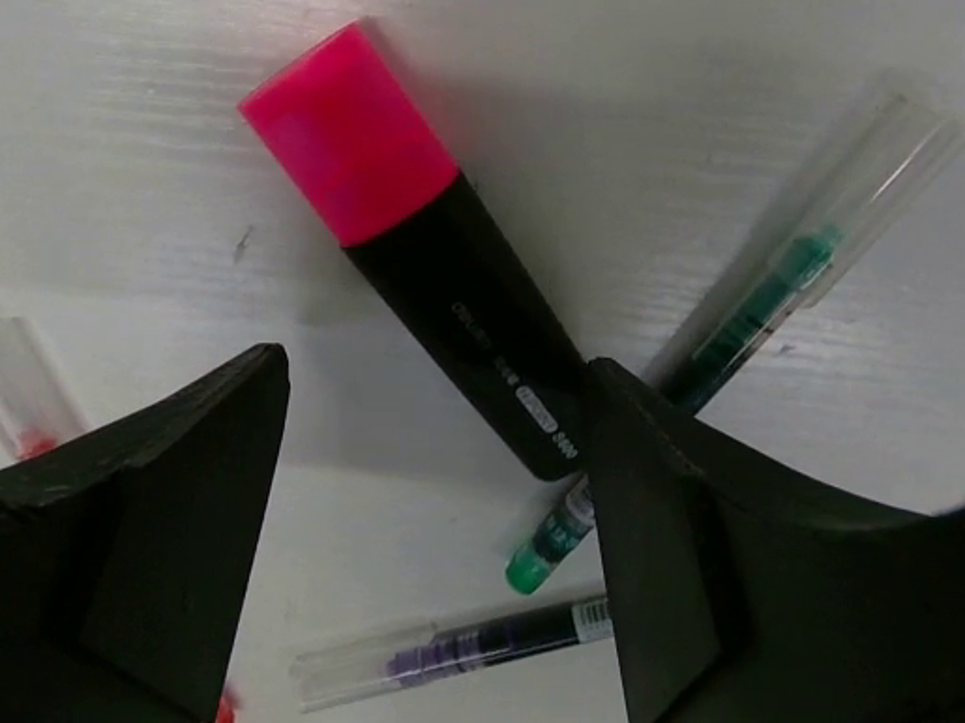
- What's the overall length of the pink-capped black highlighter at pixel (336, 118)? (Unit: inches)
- I'd guess 4.0 in.
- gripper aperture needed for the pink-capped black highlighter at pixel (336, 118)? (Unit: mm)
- 26 mm wide.
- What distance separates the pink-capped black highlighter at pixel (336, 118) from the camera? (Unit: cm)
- Maybe 12.7 cm.
